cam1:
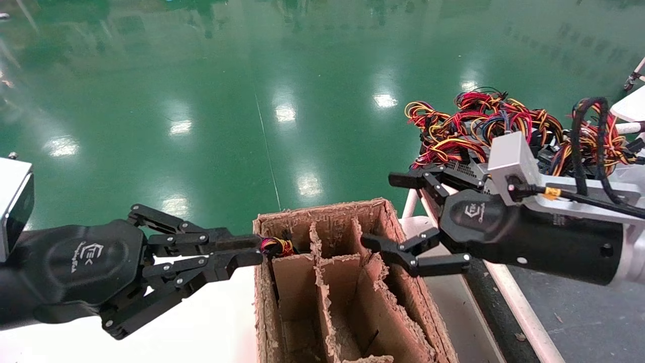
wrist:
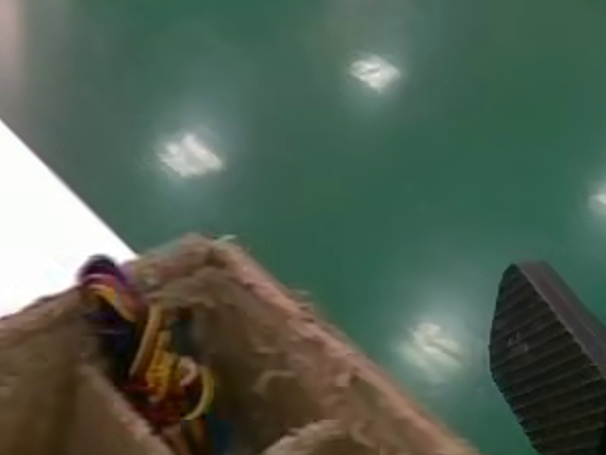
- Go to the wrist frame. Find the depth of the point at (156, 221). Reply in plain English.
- 183 centimeters from the camera.
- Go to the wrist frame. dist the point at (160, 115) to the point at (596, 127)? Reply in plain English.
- ~103 centimeters
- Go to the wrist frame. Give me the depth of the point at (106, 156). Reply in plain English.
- The camera is 198 centimeters from the point at (106, 156).
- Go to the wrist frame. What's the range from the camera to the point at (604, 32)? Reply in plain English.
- The camera is 266 centimeters from the point at (604, 32).
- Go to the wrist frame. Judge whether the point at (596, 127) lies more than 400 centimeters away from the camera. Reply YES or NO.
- NO
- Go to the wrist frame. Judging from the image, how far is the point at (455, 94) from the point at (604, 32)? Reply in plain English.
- I'd say 59 centimeters.
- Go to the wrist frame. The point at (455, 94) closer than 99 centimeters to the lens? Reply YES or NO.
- NO
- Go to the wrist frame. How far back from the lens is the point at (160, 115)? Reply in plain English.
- Maybe 213 centimeters.
